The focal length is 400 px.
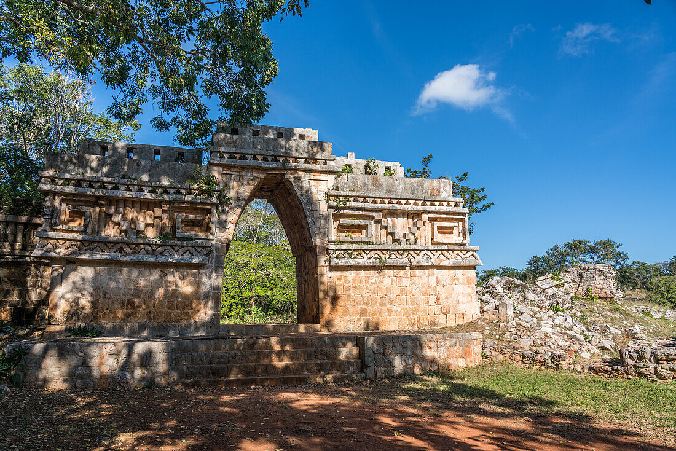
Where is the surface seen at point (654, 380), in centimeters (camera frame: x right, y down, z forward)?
(584, 287, 743)

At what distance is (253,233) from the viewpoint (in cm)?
2062

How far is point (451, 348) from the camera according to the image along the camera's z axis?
8656 millimetres

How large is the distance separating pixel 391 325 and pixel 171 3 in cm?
1098

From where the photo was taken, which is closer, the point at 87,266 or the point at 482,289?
the point at 87,266

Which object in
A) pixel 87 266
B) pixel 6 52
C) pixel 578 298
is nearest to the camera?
pixel 87 266

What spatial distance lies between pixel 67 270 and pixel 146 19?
588 centimetres

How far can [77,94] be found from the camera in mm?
18469

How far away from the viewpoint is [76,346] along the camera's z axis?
20.7 ft

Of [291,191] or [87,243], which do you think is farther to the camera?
[291,191]

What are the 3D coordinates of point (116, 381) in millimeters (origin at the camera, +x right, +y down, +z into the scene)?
(-3496, 2468, 6340)

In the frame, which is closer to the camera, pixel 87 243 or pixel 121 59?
pixel 87 243

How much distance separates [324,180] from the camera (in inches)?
447

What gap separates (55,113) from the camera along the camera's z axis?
697 inches

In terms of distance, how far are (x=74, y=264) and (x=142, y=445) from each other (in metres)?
6.94

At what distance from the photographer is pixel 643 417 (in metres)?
5.53

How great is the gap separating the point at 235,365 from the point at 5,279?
7347 mm

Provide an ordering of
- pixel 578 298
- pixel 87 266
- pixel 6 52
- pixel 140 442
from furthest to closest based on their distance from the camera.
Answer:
pixel 578 298
pixel 6 52
pixel 87 266
pixel 140 442

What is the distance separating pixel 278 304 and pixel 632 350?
43.7ft

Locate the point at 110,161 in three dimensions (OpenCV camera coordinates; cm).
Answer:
(-575, -163, 1018)

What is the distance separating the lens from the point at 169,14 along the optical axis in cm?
1283

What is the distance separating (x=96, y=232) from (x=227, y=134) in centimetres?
406

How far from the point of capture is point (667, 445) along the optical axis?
460 cm
